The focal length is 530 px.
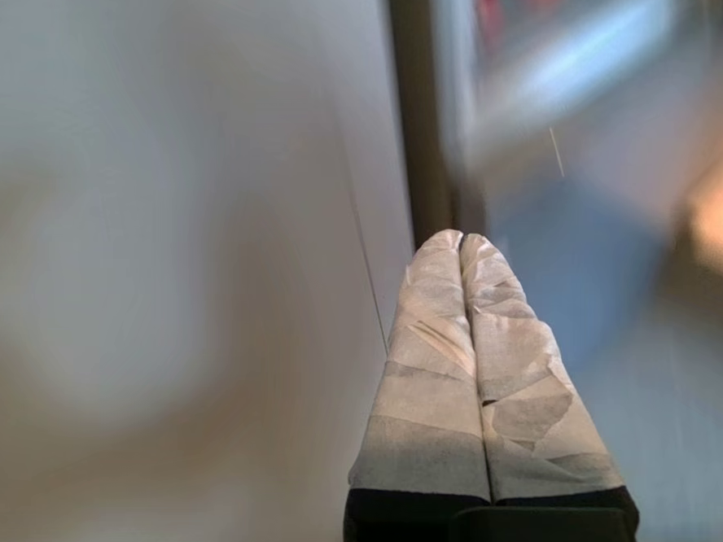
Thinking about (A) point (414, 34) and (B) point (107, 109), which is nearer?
(B) point (107, 109)

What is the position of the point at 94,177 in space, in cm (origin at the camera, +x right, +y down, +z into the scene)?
(-15.3, -5.4, 32.0)

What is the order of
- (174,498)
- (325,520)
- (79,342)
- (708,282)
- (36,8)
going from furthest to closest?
1. (708,282)
2. (325,520)
3. (174,498)
4. (79,342)
5. (36,8)

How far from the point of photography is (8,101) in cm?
27.7

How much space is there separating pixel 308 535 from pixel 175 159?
0.63m

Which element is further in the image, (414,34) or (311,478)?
(311,478)

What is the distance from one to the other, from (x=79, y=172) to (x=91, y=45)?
2.70 inches

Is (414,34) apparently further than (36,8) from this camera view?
Yes

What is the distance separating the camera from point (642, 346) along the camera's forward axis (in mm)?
1226

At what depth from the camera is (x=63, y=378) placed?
37.0 cm

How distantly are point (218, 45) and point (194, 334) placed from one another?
8.44 inches

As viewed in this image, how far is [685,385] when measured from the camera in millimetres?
1142

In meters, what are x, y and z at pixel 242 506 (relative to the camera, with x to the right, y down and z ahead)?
(-0.133, 0.265, 0.603)

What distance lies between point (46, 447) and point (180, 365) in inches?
3.99

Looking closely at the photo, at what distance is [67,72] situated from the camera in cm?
28.6

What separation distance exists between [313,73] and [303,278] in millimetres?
179

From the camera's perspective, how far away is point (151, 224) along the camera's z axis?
0.36 metres

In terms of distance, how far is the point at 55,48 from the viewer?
0.914 feet

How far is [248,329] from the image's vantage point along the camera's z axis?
1.533ft

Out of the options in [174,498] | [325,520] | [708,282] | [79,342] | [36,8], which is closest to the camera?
[36,8]

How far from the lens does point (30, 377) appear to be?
35.5 cm

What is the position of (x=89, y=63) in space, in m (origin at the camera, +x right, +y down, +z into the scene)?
(-0.141, -0.108, 0.291)

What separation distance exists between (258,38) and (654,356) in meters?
1.20
